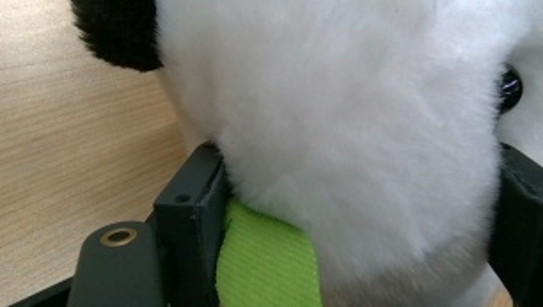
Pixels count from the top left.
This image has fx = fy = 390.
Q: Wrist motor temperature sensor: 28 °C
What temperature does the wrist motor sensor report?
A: The wrist motor sensor reports 28 °C.
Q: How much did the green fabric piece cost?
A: Can't tell from the photo
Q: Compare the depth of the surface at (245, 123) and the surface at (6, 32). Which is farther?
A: the surface at (6, 32)
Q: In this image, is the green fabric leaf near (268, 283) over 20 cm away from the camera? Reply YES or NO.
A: NO
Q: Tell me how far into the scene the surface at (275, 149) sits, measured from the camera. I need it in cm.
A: 9.1 cm
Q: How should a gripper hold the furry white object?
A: Gently, without squeezing hard
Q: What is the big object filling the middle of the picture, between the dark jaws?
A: A plush toy
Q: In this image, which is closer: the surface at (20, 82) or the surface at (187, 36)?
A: the surface at (187, 36)
